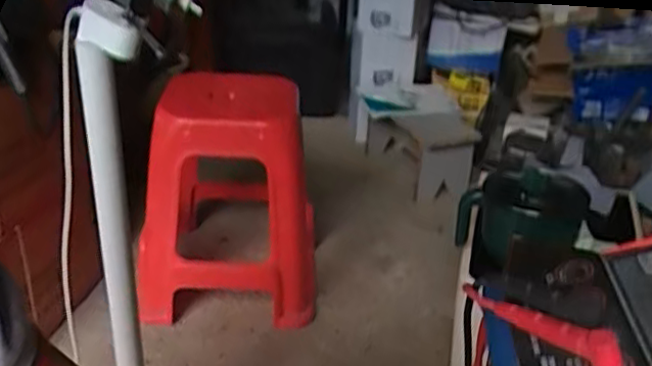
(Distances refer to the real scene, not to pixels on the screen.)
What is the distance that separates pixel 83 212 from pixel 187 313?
65.0 cm

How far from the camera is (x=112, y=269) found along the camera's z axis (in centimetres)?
88.8

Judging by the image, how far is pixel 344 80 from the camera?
96.72 inches

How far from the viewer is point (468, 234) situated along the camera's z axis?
1208 millimetres

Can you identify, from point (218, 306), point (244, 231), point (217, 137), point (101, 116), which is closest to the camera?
point (101, 116)

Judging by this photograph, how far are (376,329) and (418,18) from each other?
125.5 cm

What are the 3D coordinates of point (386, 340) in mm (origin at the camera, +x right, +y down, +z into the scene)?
(125, 323, 1412)

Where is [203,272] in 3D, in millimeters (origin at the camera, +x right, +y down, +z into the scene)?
(-241, 176, 1357)

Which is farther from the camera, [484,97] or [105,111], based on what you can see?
[484,97]

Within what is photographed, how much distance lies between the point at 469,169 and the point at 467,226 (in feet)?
1.80

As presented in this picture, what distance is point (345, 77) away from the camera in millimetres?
2440

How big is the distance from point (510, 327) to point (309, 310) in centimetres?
123.1

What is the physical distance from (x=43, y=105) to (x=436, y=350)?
879mm

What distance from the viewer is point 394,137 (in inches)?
81.37

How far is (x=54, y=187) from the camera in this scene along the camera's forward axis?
1122 mm

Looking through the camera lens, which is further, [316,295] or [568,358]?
[316,295]

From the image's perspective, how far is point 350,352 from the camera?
138.2 centimetres

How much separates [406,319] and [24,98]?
87.0 centimetres

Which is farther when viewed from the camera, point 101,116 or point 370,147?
point 370,147

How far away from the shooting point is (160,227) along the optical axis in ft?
4.58

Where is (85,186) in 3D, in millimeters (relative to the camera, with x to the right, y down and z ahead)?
(-295, 4, 846)

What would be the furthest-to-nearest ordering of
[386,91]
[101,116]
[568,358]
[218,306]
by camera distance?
[386,91]
[218,306]
[101,116]
[568,358]

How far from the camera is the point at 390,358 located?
1.37 m
